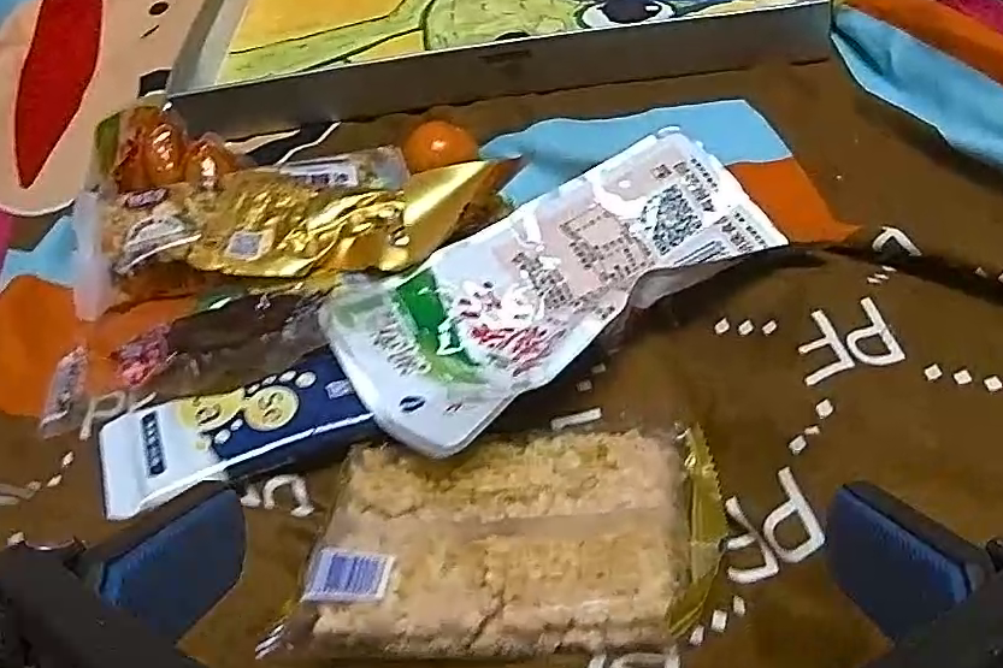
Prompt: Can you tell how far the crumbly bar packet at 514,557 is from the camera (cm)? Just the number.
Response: 21.1

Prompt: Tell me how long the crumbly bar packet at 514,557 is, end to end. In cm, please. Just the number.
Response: 10.1

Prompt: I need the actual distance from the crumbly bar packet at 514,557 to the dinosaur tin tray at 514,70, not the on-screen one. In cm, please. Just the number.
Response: 27.1

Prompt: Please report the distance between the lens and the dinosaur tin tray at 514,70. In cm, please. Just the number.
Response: 42.5

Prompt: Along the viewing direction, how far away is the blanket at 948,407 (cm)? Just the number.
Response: 22.6

